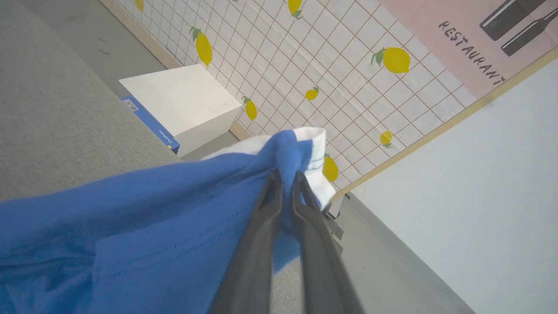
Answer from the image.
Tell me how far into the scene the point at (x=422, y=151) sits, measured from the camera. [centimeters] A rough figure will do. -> 70
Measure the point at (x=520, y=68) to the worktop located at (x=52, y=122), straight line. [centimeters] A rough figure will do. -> 75
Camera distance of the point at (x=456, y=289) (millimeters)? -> 897
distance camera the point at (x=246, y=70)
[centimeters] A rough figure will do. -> 70
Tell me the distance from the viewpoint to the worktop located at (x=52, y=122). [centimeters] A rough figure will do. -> 23
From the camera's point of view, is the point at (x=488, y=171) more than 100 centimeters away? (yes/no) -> No
